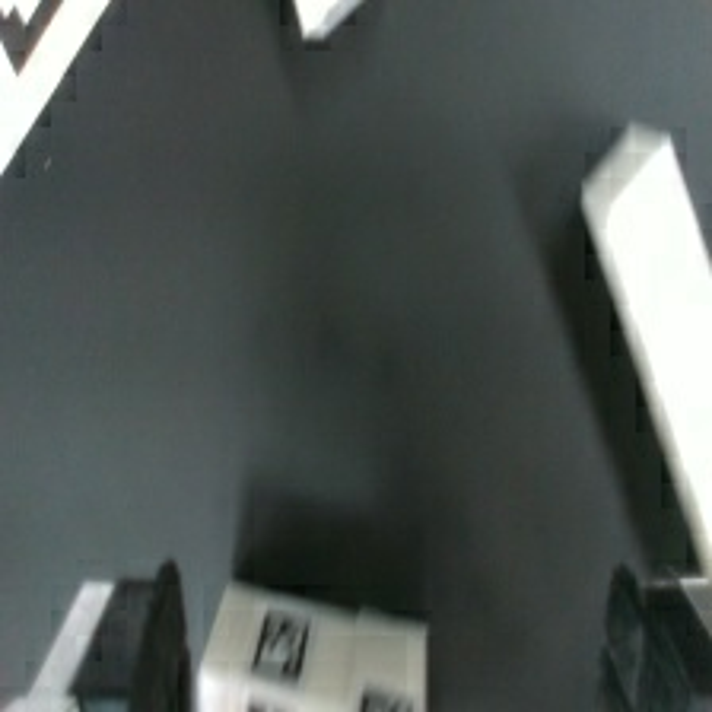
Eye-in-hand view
[request] What's the z-distance of the surface at (125, 112) from the camera?
[reply] about 7.8 inches
[request] Locate a white rail with one point. (Use "absent" if it's out of view.)
[reply] (653, 303)
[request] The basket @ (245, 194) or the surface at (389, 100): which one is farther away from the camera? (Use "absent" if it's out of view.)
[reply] absent
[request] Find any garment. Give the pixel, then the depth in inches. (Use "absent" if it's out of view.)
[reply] absent
